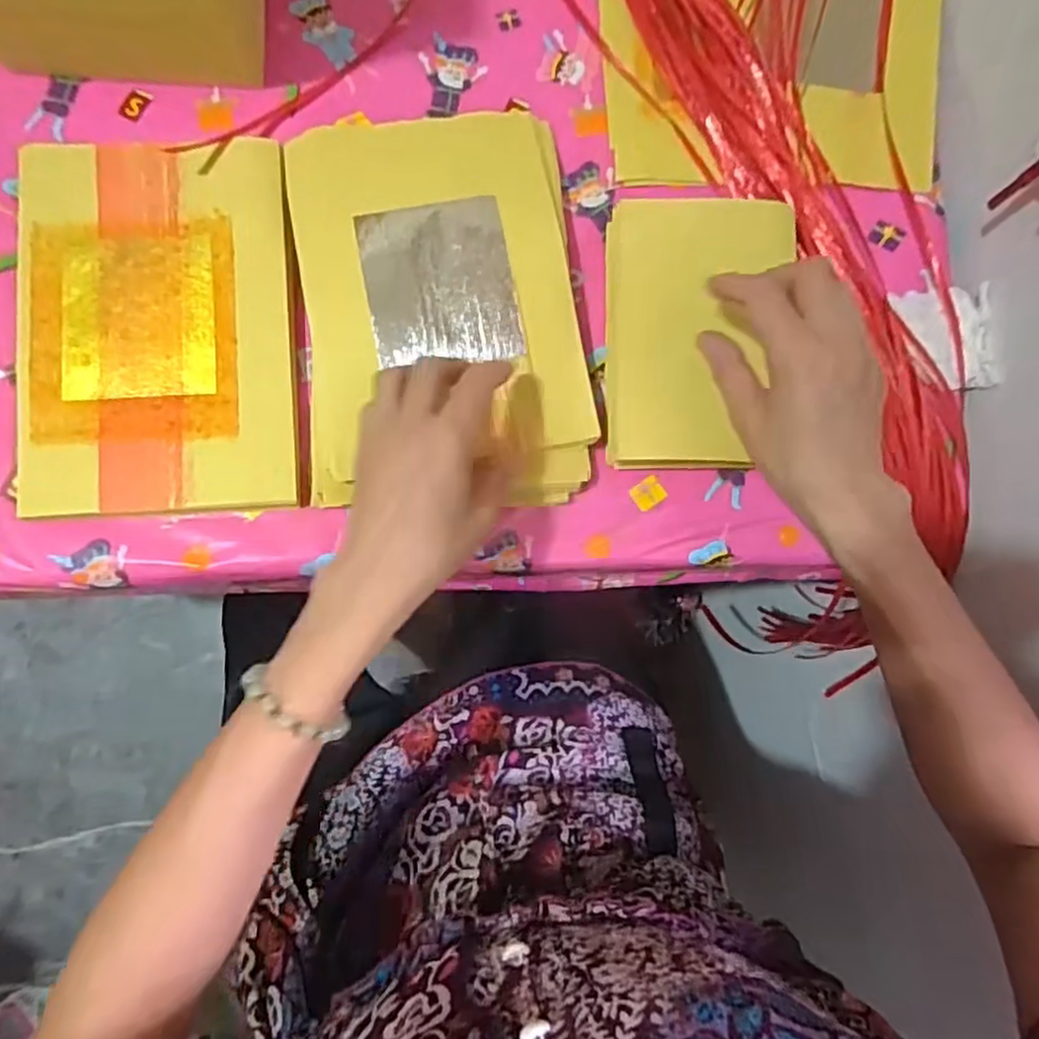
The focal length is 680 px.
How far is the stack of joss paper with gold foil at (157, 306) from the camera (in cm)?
42.5
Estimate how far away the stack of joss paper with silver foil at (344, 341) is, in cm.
42.7
